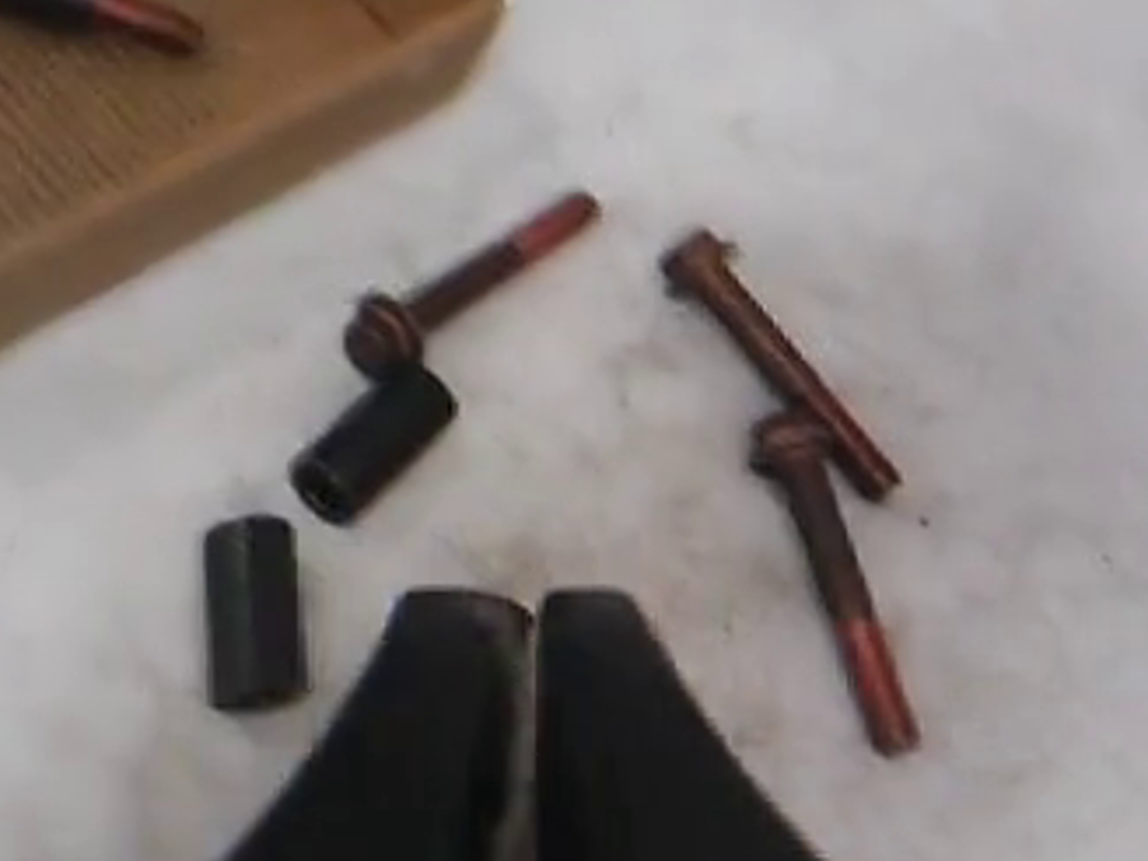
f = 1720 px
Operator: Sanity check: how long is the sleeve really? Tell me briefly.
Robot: Probably 1.4 inches.
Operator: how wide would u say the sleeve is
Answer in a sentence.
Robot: It measures about 0.7 inches.
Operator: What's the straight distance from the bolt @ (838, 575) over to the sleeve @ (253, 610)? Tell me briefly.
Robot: roughly 4.8 inches
